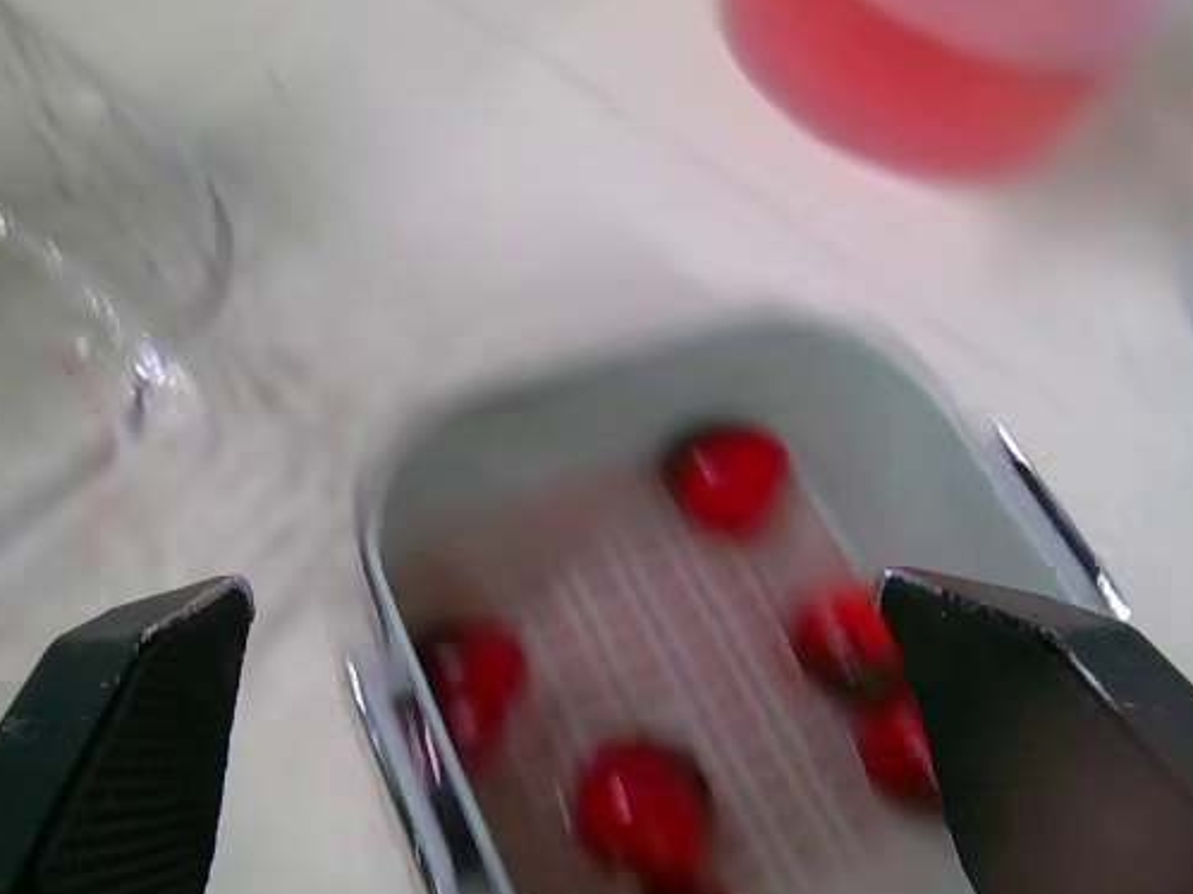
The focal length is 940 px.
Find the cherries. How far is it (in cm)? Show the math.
Position in the image: (646, 804)
Edges: (576, 776), (709, 842)
Apparent span = sqrt((709 - 576)^2 + (842 - 776)^2) = 148 px
Actual span ≈ 3.2 cm
Depth = focal length * actual span / apparent span = 940 * 3.2 / 148 = 20.3 cm
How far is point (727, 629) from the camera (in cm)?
24.6
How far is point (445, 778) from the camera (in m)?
0.160
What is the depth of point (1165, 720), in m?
0.064
